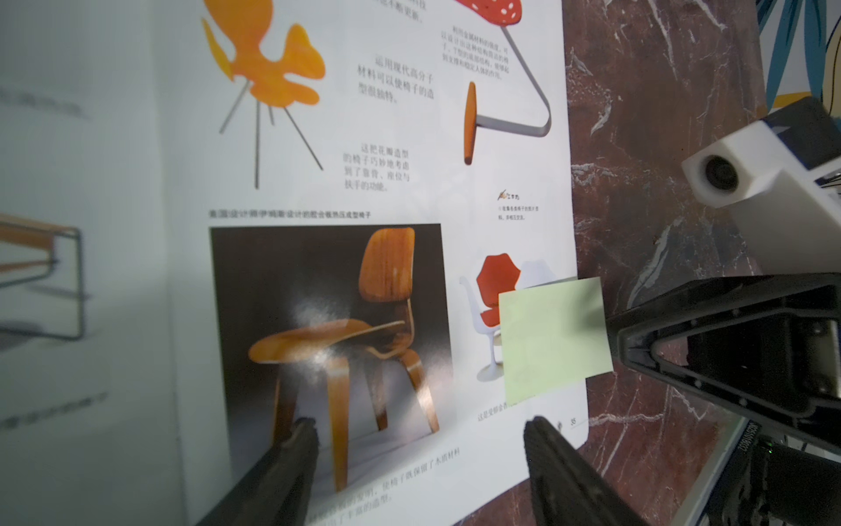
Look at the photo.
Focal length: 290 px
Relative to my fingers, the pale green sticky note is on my right.
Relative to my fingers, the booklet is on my left.
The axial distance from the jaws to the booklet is 3.2 centimetres.
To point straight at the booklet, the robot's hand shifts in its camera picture up.
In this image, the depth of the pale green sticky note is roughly 16.1 centimetres.
